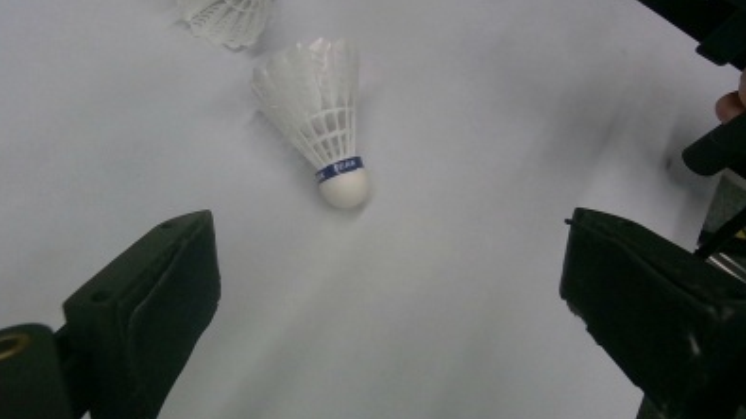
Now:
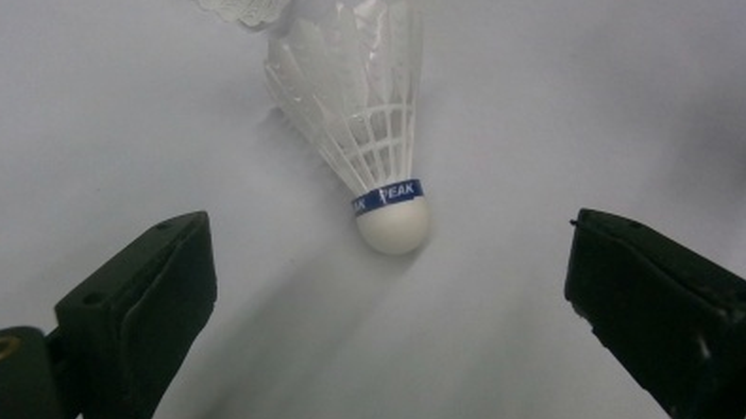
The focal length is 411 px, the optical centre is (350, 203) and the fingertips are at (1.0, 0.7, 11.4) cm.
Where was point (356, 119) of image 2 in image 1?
[315, 118]
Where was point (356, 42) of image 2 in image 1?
[311, 68]
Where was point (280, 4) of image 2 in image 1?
[255, 31]
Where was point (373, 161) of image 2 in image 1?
[328, 146]
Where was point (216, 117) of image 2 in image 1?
[213, 119]
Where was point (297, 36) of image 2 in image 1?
[272, 65]
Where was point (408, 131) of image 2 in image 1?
[351, 124]
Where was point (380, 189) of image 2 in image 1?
[334, 164]
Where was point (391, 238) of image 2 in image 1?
[343, 197]
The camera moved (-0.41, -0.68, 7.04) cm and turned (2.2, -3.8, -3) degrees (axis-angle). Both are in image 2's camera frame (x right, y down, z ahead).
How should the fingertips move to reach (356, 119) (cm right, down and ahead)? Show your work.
Same point in image 1: (315, 118)
Lens distortion: small, but the point shifts too little to triangulate reliably
Depth by eye: about 13.7 cm
Right of the camera = (x - centre x) * depth / focal length = (356 - 350) * 13.7 / 411 = 0.2 cm
Down from the camera = (y - centre y) * depth / focal length = (119 - 203) * 13.7 / 411 = -2.8 cm
Offset = (right, down, depth) - fingertips = (0.2, -2.8, 13.7) - (1.0, 0.7, 11.4) = (-0.8, -3.5, 2.3) cm
Would closing now pinch that exact spot? no
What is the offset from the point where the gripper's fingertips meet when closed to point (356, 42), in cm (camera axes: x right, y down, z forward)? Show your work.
Same point in image 1: (311, 68)
Lens distortion: small
Without the rotation = (311, 68) rotated by (-2.2, 3.8, 3) degrees = (345, 85)
Disparity in y = 85 - 42 = 43 px
Pixels from centre = 85 - 203 = -118 px
Depth = (focal length * move down - pixels from centre * move ahead) / disparity = (411 * (-0.68) - (-118) * 7.04) / 43 = (-279.48 - (-830.72)) / 43 = 551.24 / 43 = 12.8 cm
Right of the camera = (x - centre x) * depth / focal length = (356 - 350) * 12.8 / 411 = 0.2 cm
Down from the camera = (y - centre y) * depth / focal length = (42 - 203) * 12.8 / 411 = -5.0 cm
Offset = (right, down, depth) - fingertips = (0.2, -5.0, 12.8) - (1.0, 0.7, 11.4) = (-0.8, -5.7, 1.4) cm
Would closing now pinch that exact spot? no
